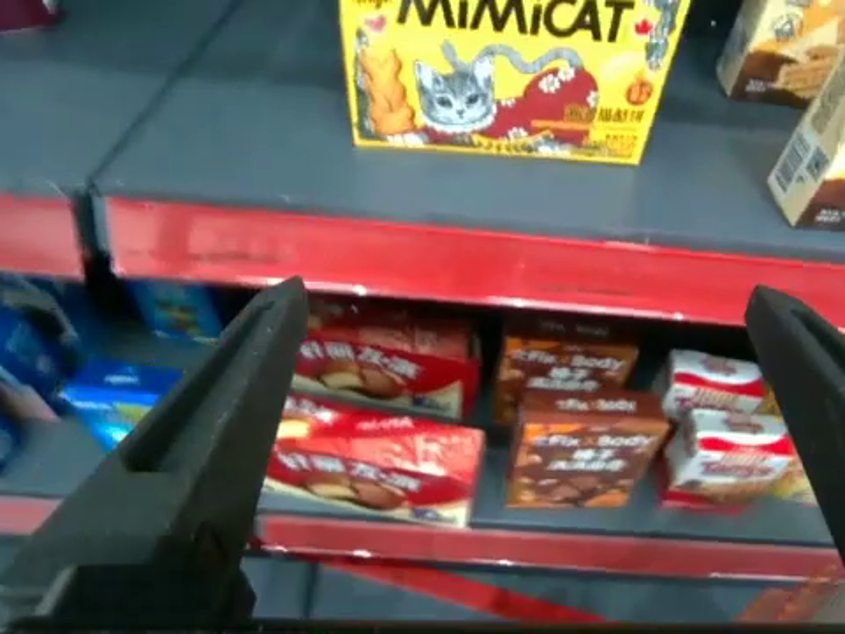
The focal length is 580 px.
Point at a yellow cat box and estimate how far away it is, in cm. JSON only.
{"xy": [502, 71], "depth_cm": 32.3}
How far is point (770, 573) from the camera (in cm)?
80.5
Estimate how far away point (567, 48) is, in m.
0.317
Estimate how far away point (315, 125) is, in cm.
36.1
